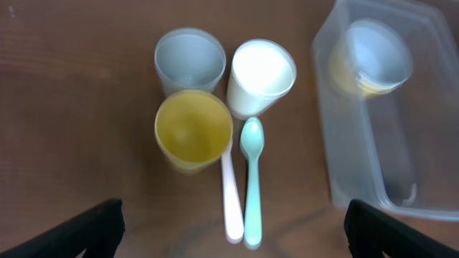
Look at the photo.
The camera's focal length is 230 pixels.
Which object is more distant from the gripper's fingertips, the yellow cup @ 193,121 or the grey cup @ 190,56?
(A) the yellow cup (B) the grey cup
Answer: (B) the grey cup
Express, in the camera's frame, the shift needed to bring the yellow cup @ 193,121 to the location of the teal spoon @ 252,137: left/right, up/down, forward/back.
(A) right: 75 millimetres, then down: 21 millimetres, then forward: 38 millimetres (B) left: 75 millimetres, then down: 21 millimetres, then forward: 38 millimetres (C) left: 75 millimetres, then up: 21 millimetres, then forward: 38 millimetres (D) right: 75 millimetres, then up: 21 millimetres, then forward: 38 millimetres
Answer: (A) right: 75 millimetres, then down: 21 millimetres, then forward: 38 millimetres
